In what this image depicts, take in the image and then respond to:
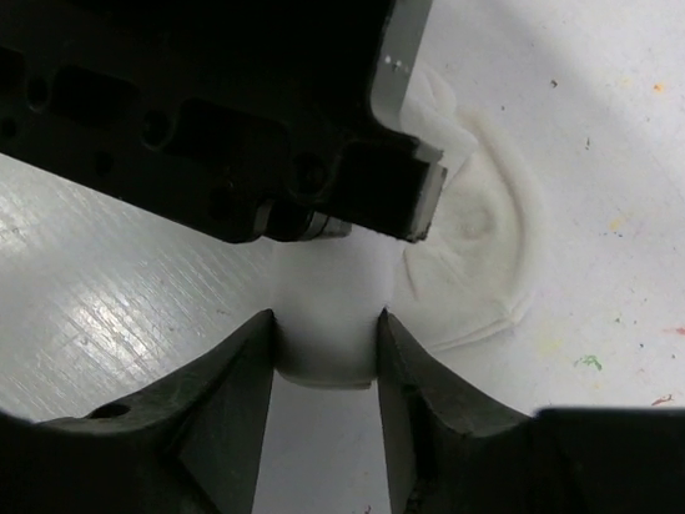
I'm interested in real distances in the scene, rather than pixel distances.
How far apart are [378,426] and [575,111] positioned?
135 millimetres

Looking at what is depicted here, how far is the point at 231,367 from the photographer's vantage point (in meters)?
0.098

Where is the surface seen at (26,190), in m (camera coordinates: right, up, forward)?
(-0.100, 0.021, 0.154)

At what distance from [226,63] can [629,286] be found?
0.575 ft

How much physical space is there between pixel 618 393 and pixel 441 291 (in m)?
0.076

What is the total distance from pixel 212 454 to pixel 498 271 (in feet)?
0.396

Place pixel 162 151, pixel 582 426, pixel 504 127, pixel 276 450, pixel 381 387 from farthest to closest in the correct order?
pixel 504 127 → pixel 276 450 → pixel 381 387 → pixel 162 151 → pixel 582 426

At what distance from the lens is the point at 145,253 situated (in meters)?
0.157

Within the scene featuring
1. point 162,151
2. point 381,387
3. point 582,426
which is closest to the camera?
point 582,426

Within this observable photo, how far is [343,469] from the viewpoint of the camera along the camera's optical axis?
0.159 meters

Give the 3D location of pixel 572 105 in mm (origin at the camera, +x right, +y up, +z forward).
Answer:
(85, 56, 182)

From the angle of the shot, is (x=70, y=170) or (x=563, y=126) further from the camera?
(x=563, y=126)

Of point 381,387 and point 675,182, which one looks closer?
point 381,387

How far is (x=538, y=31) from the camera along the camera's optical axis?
0.183m

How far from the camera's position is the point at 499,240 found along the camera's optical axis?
17.2 centimetres

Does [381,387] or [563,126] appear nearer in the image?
[381,387]

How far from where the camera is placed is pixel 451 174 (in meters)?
0.170

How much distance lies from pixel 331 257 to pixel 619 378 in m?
0.117

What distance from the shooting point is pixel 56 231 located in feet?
0.504

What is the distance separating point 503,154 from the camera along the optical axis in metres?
0.176

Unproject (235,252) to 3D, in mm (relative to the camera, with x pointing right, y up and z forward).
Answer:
(-35, 1, 161)

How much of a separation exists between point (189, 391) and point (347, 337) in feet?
0.209

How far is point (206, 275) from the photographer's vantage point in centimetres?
15.9
